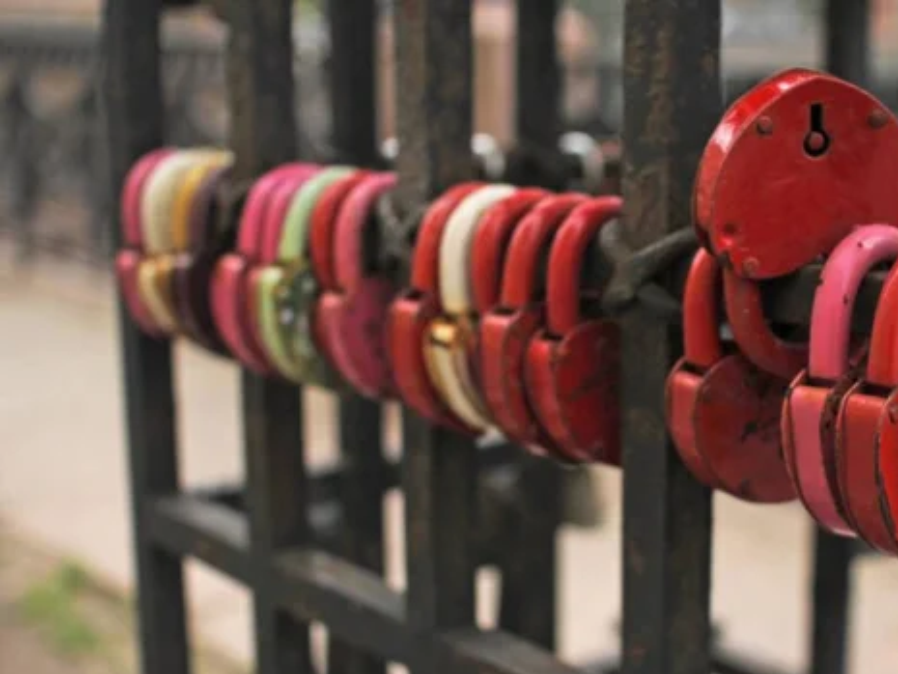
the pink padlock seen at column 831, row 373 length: 0.11 meters
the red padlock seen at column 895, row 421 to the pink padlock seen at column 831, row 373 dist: 0.05 meters
